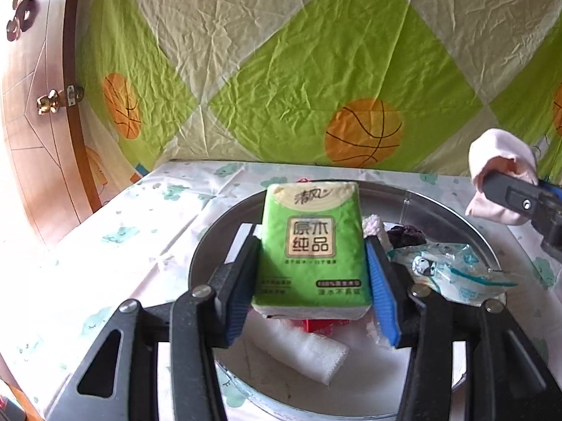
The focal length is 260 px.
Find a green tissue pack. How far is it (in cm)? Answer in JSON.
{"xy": [312, 264], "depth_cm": 10.4}
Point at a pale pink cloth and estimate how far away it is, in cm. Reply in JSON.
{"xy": [498, 150], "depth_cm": 11.8}
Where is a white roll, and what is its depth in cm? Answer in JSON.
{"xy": [317, 356], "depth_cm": 14.1}
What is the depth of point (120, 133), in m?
0.518
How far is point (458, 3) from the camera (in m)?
0.327
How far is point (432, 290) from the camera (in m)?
0.075
